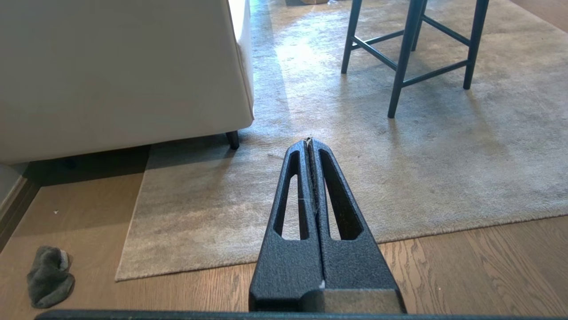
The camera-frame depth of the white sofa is 74.0 centimeters.
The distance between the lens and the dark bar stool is 88.3 centimeters.
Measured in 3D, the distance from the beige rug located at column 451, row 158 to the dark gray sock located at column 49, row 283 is 126.0 centimeters.
